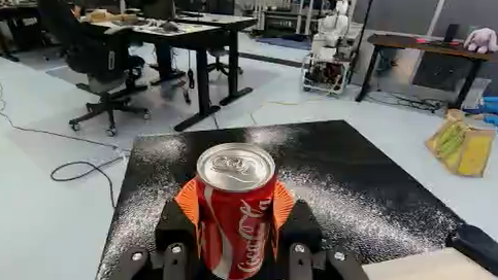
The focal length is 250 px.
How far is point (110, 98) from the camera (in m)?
2.318
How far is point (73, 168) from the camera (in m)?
1.657
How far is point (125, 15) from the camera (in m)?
2.102
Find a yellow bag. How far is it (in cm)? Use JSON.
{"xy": [461, 145], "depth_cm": 170.1}
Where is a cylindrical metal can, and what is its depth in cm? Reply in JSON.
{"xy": [234, 171], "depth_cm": 16.4}
